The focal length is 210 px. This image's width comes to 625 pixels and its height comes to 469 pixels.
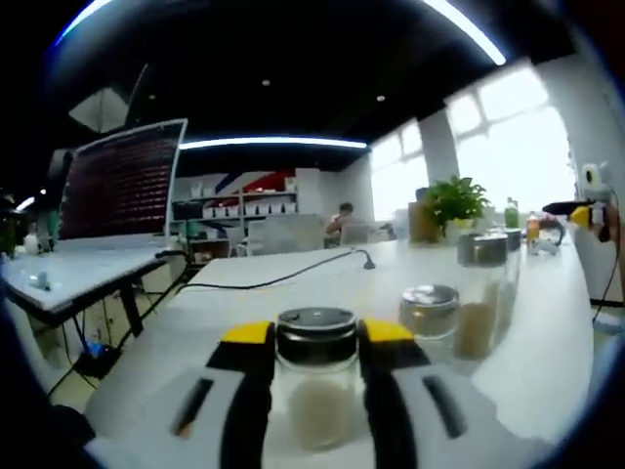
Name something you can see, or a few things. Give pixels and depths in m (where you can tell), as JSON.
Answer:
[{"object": "glass seasoning bottle", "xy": [315, 386]}, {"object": "screen", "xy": [116, 186]}, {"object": "potted plant", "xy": [453, 201], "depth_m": 0.850}, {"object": "black cable", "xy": [283, 278]}]

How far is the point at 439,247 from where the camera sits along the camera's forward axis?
0.87 meters

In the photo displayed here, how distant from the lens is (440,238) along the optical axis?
102.0 cm

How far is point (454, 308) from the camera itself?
0.10 metres

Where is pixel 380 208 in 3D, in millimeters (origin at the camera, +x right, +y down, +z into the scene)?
(1365, -512, 4329)

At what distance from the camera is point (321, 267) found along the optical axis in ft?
2.23

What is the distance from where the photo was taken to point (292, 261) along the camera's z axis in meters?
0.85

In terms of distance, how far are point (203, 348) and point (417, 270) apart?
20.91 inches

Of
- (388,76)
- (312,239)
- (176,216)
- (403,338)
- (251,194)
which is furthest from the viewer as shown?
(251,194)

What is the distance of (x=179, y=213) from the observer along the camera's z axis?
311.2cm

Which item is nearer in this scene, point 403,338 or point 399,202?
point 403,338

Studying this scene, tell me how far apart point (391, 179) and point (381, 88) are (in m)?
1.95

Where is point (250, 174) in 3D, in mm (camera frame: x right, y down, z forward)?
(-1802, -1526, 5064)

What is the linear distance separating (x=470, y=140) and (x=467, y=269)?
2.94 meters

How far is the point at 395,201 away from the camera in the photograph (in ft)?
12.62

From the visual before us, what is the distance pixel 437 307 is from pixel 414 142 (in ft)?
12.39

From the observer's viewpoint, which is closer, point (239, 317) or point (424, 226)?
point (239, 317)

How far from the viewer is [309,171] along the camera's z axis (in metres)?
5.47
